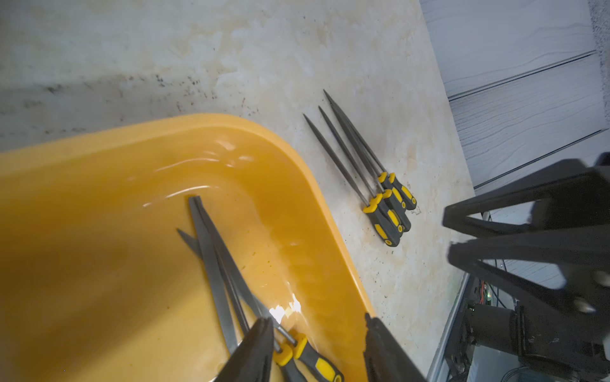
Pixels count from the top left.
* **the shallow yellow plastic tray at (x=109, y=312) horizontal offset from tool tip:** left: 10 centimetres
